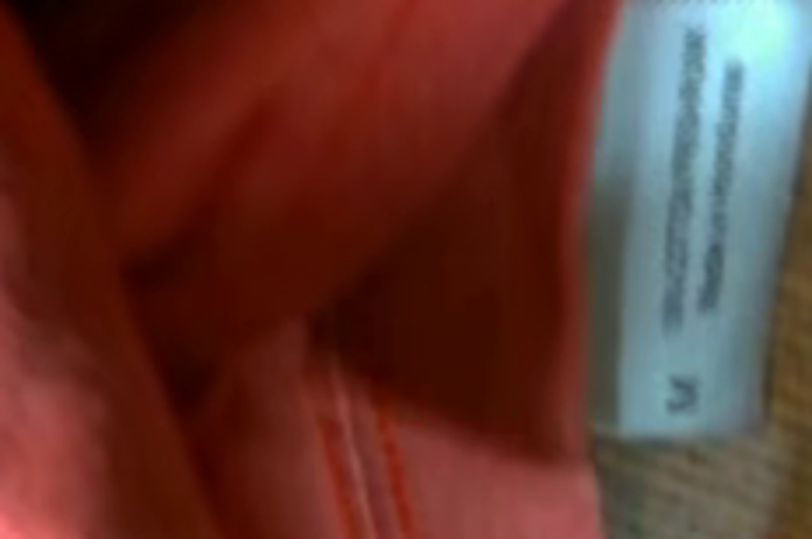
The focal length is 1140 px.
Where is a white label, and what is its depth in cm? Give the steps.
Pixel: (698, 215)
Edge pixels: (594, 190), (787, 223)
Size in pixels = sqrt((787 - 594)^2 + (223 - 190)^2) = 196 px
Real size ≈ 1.4 cm
Distance from the camera = focal length * real size / size in pixels = 1140 * 1.4 / 196 = 8.1 cm
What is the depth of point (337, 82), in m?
0.07
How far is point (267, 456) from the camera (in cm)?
9.0
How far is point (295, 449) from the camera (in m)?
0.09
